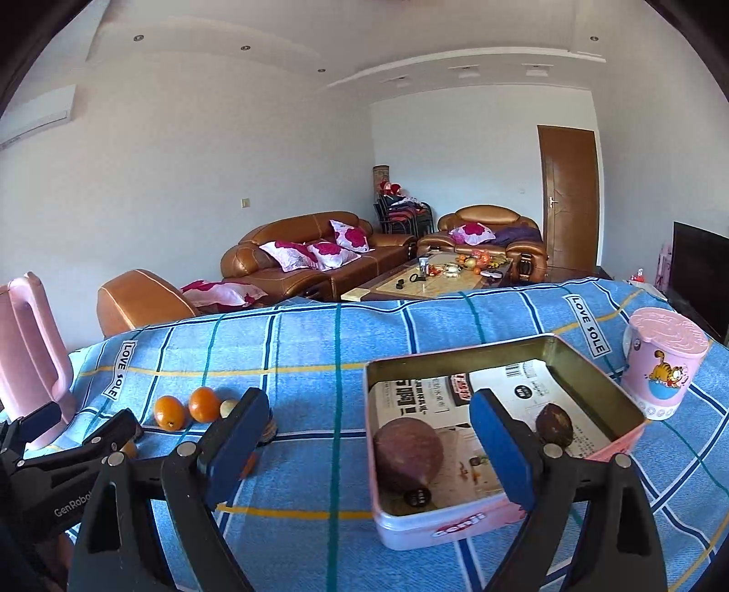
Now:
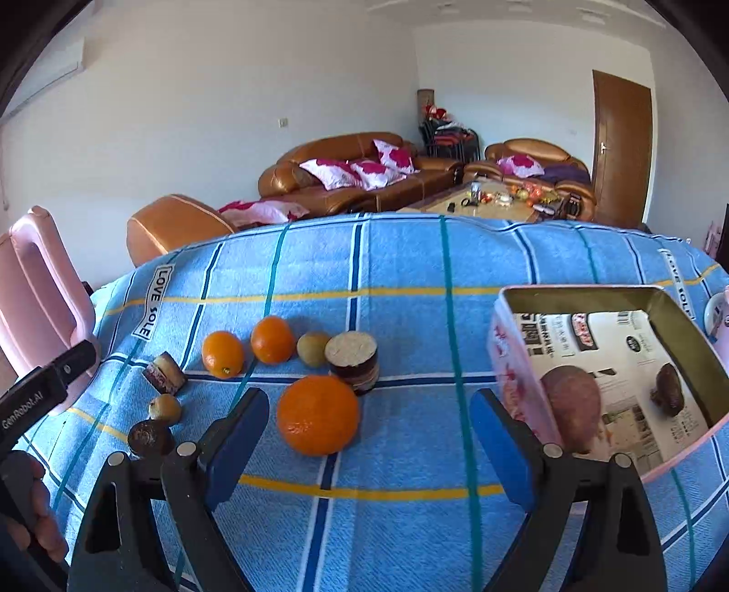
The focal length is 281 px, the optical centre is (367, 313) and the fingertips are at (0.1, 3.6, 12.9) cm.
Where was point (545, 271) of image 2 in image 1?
[426, 341]
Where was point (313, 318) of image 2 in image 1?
[235, 390]
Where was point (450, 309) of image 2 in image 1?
[339, 381]
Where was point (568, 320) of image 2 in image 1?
[446, 381]
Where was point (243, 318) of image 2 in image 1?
[187, 389]
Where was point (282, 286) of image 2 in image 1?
[215, 365]
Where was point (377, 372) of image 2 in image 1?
[274, 429]
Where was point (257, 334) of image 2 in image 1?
[192, 400]
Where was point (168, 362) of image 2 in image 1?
[130, 417]
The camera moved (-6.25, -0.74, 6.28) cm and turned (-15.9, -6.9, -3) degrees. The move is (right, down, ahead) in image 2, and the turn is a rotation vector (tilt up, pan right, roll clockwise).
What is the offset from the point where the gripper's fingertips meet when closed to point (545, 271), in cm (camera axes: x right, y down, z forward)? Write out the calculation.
Match in image 1: (426, 341)
Lens distortion: too large to triangulate
Estimated depth ≈ 21.1 cm
Right of the camera ≈ 15.8 cm
Down from the camera ≈ -3.8 cm
Offset = (right, down, depth) - fingertips = (15.8, -3.8, 21.1) - (0.1, 3.6, 12.9) = (15.7, -7.4, 8.2) cm
Between the fingers? no
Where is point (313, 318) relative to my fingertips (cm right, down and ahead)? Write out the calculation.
Match in image 1: (235, 390)
Lens distortion: too large to triangulate
Estimated depth ≈ 23.0 cm
Right of the camera = (x - centre x) × depth / focal length = (313 - 367) × 23.0 / 281 = -4.4 cm
Down from the camera = (y - centre y) × depth / focal length = (318 - 313) × 23.0 / 281 = 0.4 cm
Offset = (right, down, depth) - fingertips = (-4.4, 0.4, 23.0) - (0.1, 3.6, 12.9) = (-4.5, -3.2, 10.1) cm
Between the fingers? no
